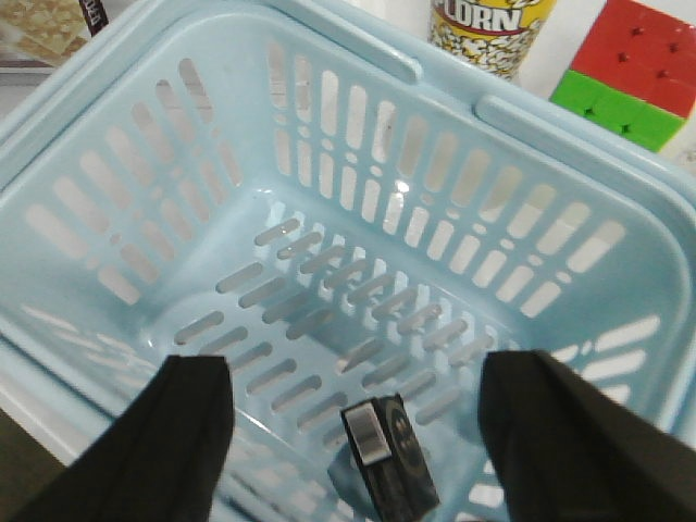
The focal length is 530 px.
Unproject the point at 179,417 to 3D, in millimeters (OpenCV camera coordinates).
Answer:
(-27, 28, 89)

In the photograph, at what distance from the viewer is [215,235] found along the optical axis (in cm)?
41.4

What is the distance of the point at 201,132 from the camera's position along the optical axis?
0.339m

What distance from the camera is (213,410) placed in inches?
3.77

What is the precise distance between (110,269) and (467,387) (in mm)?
249

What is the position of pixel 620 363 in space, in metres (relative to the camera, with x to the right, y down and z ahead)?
(0.130, 0.054, 0.255)

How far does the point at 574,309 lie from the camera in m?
0.326

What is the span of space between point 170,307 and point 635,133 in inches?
14.31

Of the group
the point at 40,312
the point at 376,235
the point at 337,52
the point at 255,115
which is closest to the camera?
the point at 40,312

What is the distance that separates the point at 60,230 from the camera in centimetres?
27.7

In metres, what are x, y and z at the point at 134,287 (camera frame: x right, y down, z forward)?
(-0.142, 0.026, 0.363)

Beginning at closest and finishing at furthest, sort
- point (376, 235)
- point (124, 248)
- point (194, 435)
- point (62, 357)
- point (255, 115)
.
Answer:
point (194, 435) < point (62, 357) < point (124, 248) < point (255, 115) < point (376, 235)

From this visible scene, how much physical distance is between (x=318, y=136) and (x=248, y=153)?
0.067 meters

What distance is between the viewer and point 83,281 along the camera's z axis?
0.313 m

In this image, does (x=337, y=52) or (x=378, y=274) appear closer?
(x=337, y=52)

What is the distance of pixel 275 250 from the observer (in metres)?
0.415

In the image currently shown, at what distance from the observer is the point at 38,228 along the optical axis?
10.34 inches

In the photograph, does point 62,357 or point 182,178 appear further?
point 182,178

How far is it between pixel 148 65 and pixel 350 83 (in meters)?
0.104

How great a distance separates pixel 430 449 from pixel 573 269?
152 mm

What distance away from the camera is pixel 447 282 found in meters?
0.399

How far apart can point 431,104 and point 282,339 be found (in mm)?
201

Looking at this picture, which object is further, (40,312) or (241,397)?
(241,397)
